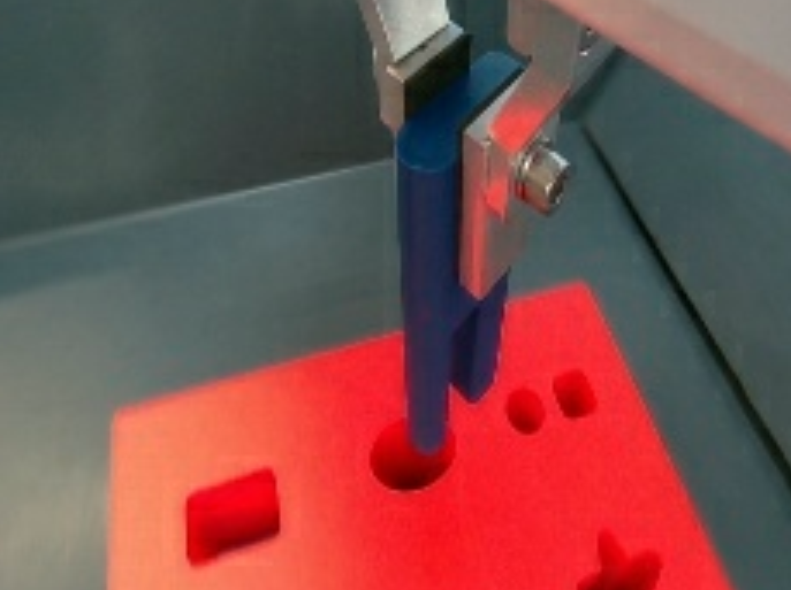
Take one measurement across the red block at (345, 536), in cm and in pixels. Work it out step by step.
Real size ~ 23.7 cm
Edges: (112, 536), (706, 536)
Size in the image = 706 - 112 = 594 px
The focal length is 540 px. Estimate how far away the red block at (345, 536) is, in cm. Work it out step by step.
Distance from the camera = focal length * real size / size in the image = 540 * 23.7 / 594 = 21.5 cm
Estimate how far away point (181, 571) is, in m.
0.201
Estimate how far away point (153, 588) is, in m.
0.197
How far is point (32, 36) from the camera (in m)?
0.282
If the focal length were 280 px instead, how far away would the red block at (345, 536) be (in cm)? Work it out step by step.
Distance from the camera = focal length * real size / size in the image = 280 * 23.7 / 594 = 11.2 cm
